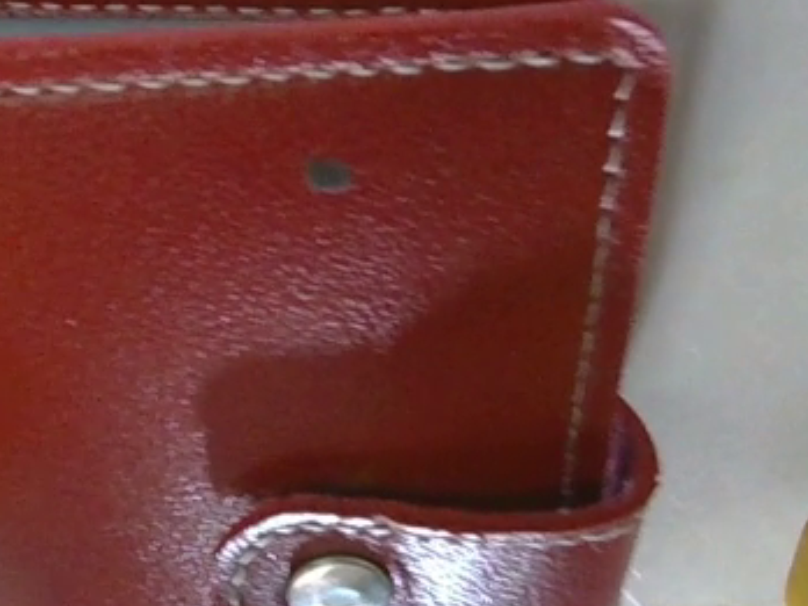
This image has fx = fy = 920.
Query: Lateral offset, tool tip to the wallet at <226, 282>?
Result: 0.3 in to the left
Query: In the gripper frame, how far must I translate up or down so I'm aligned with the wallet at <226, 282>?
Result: 1.5 in up
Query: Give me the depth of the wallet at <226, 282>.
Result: 2.7 in
